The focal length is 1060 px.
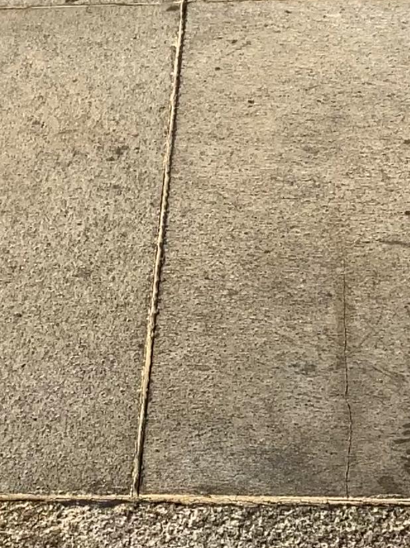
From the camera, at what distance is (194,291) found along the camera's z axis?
154 centimetres

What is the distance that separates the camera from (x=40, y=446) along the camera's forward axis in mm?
1313

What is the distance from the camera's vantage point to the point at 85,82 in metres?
2.05

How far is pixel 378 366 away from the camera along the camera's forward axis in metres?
1.41

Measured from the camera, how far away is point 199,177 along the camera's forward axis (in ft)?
5.84

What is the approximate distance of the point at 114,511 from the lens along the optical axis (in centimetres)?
124

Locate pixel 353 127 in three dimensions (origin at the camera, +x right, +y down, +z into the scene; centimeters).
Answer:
(26, -26, 189)

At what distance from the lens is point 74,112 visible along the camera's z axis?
1.97 m

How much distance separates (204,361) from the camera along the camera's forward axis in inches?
56.1

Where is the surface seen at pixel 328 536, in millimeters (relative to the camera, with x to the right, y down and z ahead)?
(139, 295, 1194)

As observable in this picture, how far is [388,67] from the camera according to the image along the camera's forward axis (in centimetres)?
206

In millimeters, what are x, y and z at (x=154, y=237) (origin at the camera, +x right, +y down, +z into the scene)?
(-79, -58, 1654)
